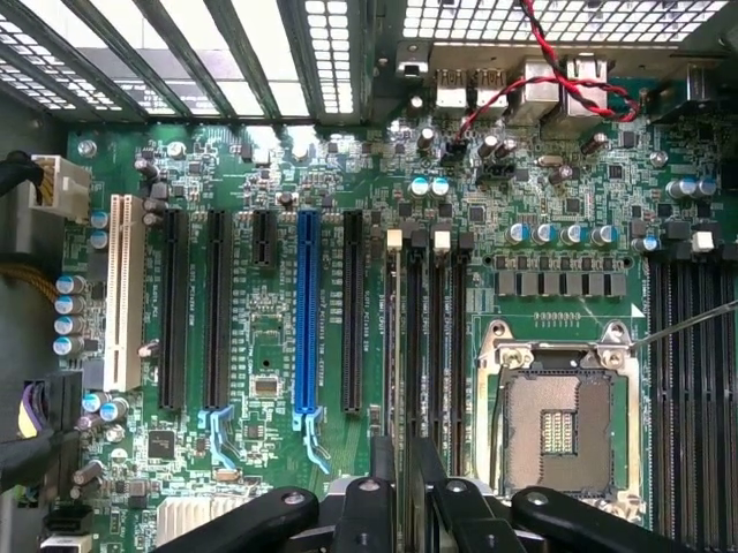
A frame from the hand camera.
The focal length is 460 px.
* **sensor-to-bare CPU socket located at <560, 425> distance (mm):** 210
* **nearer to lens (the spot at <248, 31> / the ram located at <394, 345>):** spot at <248, 31>
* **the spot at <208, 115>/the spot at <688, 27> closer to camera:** spot at <688, 27>
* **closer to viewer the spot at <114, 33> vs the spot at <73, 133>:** spot at <114, 33>
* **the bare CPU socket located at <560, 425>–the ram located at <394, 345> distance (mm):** 86
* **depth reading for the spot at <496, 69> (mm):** 200
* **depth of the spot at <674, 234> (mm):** 211
